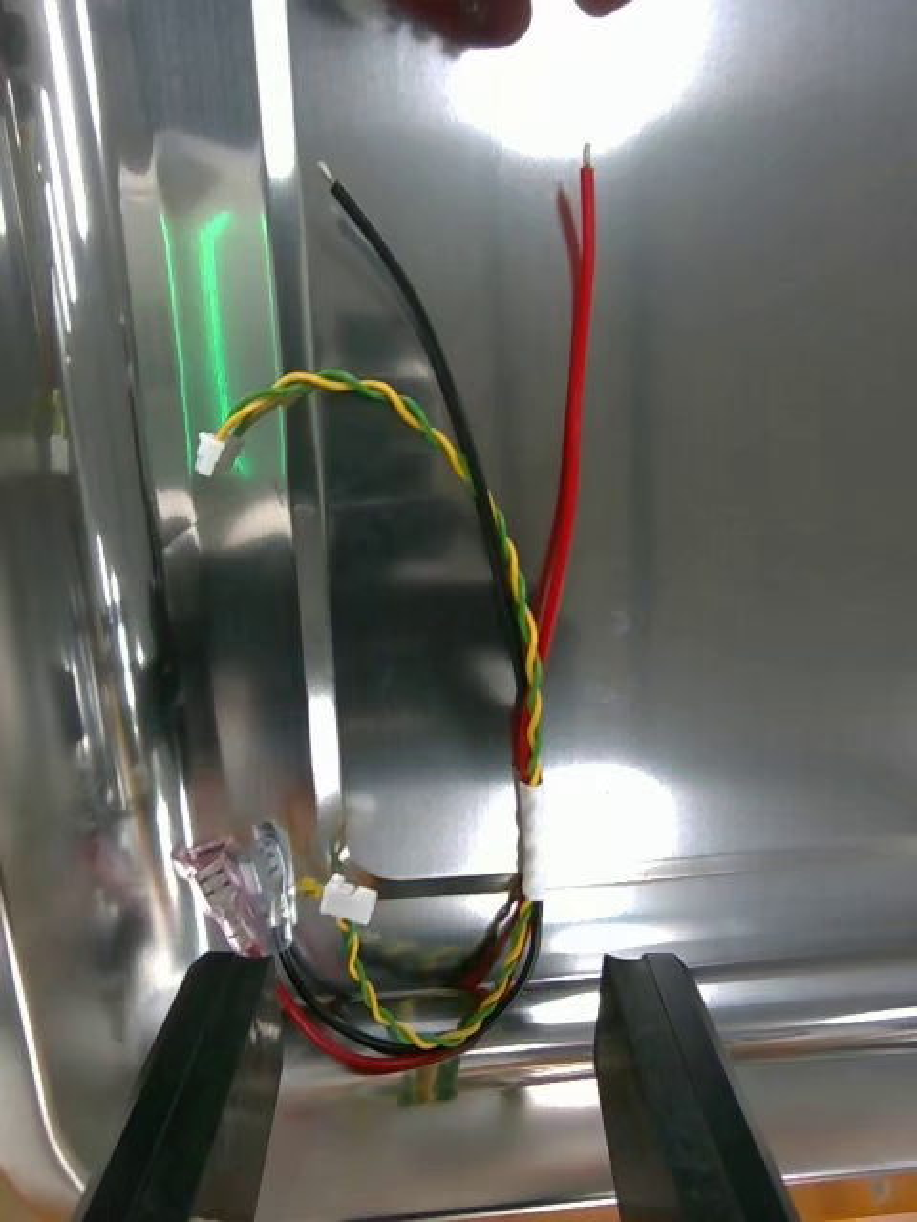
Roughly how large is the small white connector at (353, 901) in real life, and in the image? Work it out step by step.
Physical size: about 1.0 cm
Endpoints: (323, 891), (374, 908)
Size in pixels = sqrt((374 - 323)^2 + (908 - 891)^2) = 54 px
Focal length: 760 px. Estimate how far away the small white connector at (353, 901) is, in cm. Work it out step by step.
Depth = focal length * physical size / size in pixels = 760 * 1.0 / 54 = 14.1 cm
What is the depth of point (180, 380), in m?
0.118
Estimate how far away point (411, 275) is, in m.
0.116
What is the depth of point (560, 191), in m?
0.115
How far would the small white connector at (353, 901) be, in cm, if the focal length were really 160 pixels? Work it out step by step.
Depth = focal length * physical size / size in pixels = 160 * 1.0 / 54 = 3.0 cm
